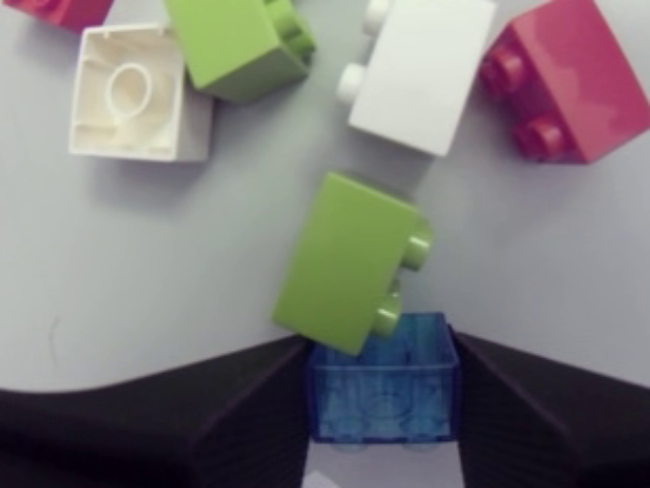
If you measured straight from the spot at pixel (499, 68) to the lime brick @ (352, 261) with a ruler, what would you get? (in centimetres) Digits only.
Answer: 4.7
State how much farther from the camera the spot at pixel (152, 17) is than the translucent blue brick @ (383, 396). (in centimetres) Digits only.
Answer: 2.7
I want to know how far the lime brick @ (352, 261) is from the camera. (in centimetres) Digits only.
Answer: 8.9
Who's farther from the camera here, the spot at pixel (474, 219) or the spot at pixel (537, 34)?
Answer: spot at pixel (474, 219)
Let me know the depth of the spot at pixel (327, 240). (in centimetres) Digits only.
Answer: 8.9
